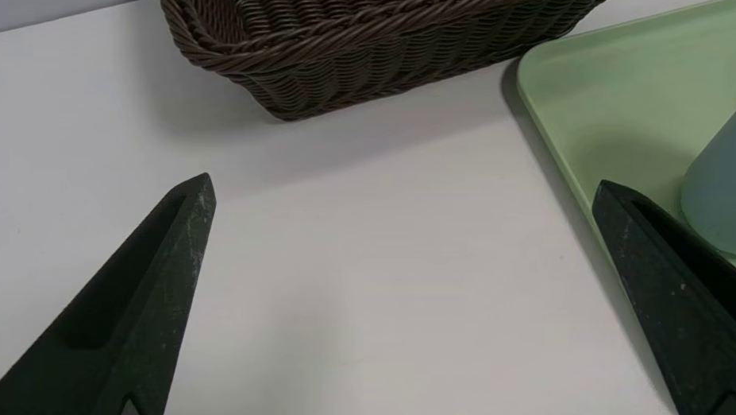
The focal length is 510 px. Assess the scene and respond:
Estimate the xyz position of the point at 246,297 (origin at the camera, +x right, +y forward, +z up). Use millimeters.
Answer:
(-71, 296, -52)

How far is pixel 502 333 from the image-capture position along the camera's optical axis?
0.279 meters

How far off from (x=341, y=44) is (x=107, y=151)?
0.199 meters

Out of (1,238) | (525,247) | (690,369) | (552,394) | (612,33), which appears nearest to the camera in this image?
(690,369)

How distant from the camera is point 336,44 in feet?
0.838

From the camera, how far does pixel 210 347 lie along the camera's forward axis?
0.930 feet

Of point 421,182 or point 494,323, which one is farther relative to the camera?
point 421,182

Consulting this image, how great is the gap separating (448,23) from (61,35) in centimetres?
32.6

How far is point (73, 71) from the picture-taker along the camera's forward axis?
39.3 cm

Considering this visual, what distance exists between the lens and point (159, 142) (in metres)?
0.355

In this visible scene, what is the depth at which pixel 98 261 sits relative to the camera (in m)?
0.314

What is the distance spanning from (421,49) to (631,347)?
0.673 feet

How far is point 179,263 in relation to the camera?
100 mm

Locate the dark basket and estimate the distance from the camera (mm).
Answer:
(395, 6), 263 mm

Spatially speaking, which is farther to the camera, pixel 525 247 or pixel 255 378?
pixel 525 247

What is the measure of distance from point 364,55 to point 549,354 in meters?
0.194

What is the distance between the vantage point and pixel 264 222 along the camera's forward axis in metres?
0.320

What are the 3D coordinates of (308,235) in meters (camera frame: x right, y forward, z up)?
(-0.037, 0.314, -0.017)
